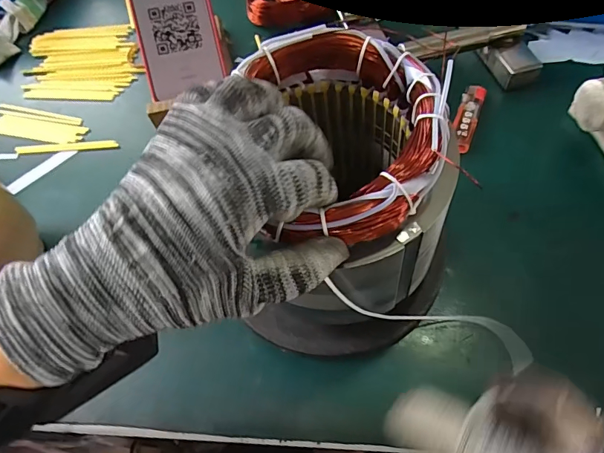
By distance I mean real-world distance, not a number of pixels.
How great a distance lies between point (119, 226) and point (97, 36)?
508mm

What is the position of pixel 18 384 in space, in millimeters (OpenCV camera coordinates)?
(-109, 61, 175)

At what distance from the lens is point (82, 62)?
55.1cm

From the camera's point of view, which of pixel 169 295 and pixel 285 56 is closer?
pixel 169 295

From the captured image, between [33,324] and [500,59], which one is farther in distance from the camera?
[500,59]

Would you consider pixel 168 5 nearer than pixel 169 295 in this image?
No

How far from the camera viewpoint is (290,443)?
1.065 feet

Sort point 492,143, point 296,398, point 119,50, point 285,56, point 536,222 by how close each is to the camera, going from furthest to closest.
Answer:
1. point 119,50
2. point 492,143
3. point 536,222
4. point 296,398
5. point 285,56

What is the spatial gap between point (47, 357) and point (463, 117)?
1.324 ft

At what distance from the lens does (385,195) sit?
8.15 inches

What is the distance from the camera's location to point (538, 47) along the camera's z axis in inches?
18.66

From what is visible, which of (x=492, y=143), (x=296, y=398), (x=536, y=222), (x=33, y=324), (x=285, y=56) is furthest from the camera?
(x=492, y=143)

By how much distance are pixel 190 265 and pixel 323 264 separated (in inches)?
2.43

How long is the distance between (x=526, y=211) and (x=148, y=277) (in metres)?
0.34

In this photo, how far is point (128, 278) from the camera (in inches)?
6.87

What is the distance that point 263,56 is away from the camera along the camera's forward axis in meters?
0.26

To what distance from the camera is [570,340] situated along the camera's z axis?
1.084 ft

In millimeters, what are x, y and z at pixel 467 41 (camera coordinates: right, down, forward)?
(177, -197, 443)

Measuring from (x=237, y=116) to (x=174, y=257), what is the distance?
6.8cm

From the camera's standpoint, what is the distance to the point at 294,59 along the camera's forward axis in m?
0.27

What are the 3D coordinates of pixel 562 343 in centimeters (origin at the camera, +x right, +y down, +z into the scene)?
(21.3, 9.6, 33.2)

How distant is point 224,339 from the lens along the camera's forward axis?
348mm

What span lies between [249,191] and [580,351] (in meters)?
0.31
